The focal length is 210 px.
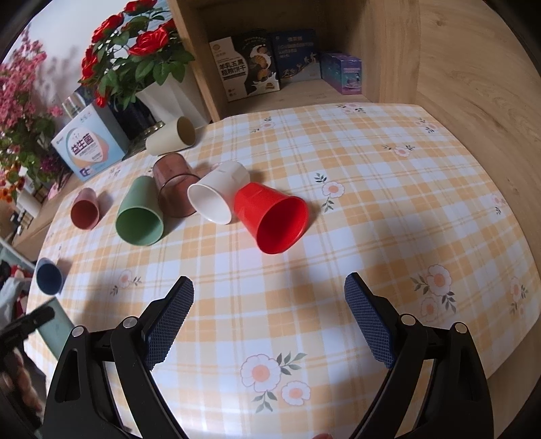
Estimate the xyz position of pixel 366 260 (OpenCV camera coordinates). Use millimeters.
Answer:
(102, 38, 197)

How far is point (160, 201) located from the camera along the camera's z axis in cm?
25.3

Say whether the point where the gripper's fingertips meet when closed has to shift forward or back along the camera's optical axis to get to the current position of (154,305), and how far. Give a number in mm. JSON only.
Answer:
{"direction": "back", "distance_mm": 50}

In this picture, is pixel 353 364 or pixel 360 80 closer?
pixel 353 364

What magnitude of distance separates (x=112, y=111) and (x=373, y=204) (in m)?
0.77

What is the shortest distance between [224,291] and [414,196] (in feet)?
0.88

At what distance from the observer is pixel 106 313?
0.21m

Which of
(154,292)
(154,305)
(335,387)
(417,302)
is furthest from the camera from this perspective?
(154,292)

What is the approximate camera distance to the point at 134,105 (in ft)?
1.73

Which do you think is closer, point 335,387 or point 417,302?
point 335,387

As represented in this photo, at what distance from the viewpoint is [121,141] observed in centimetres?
52.3

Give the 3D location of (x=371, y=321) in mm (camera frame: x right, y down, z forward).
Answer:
(45, 42, 75)

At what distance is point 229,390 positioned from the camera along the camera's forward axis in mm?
149

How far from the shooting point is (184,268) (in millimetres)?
236

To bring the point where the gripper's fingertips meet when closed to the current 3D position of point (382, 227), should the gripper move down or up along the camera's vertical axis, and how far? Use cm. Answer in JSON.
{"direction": "up", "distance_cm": 3.2}

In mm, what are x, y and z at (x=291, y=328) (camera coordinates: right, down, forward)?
(22, 97, 176)

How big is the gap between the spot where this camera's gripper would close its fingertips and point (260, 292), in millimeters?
81

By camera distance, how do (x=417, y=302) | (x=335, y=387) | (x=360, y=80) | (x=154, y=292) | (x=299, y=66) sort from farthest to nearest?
(x=299, y=66) → (x=360, y=80) → (x=154, y=292) → (x=417, y=302) → (x=335, y=387)

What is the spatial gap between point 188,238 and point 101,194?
0.36 metres

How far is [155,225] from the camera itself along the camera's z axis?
0.904 ft

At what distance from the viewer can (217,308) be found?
0.20 meters

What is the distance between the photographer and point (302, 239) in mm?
228

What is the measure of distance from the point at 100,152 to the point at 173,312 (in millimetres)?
713

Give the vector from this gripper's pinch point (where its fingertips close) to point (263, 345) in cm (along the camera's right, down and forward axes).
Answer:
(-0.5, 7.6, 4.3)

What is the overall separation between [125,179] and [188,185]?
28.2 centimetres

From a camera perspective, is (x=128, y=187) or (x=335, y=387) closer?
(x=335, y=387)

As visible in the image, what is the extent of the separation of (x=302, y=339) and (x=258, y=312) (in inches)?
1.97
